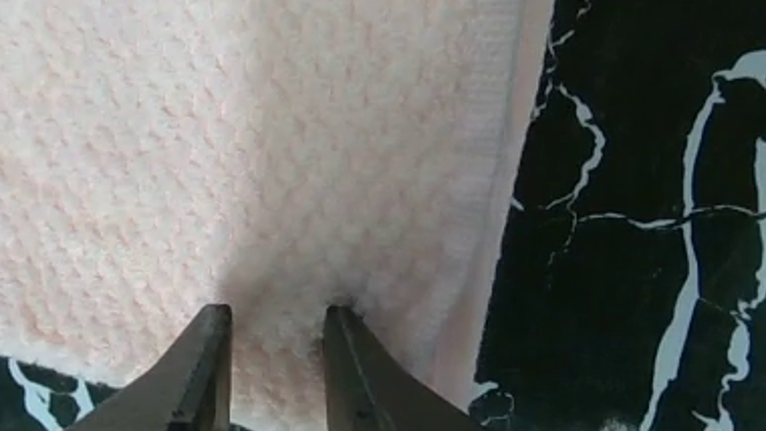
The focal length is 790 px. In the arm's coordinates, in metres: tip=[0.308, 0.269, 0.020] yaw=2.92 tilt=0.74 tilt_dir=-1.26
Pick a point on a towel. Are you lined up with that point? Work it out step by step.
Towel: pixel (65, 39)
Spot straight below the gripper: (287, 318)
Error right in the image: about -0.046 m
Error up in the image: about 0.053 m
Image right, in the arm's axes = (cos(yaw), sin(yaw)) = (cos(2.92), sin(2.92)) = (-0.976, 0.220)
Image up, in the arm's axes = (-sin(yaw), cos(yaw)) = (-0.220, -0.976)
Move = error right * image right + error up * image up = -0.046 * (-0.976, 0.220) + 0.053 * (-0.220, -0.976) = (0.033, -0.062) m
New position = tip + move = (0.308, 0.269) + (0.033, -0.062) = (0.341, 0.207) m
Distance to move = sqrt(0.033^2 + (-0.062)^2) = 0.070 m
Lined up (within 0.02 m)? 0.070 >= 0.02, so no
